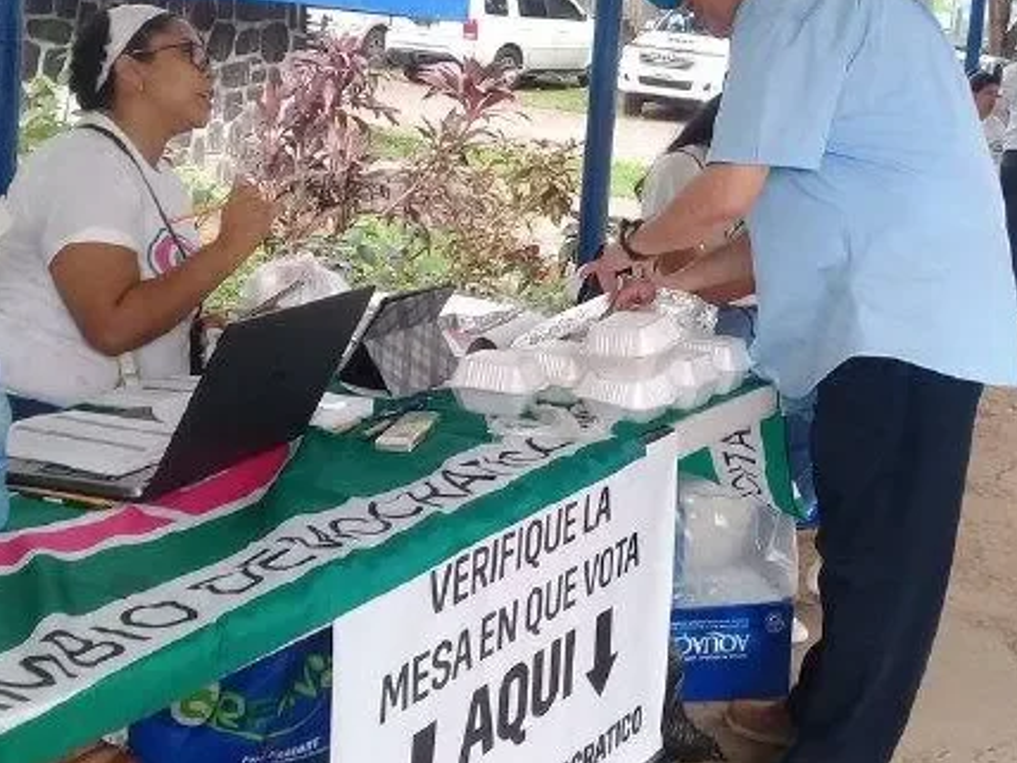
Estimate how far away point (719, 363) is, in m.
2.773
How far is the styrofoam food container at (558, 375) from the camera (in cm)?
257.0
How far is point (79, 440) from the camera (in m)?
2.064
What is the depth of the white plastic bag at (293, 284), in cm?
263.5
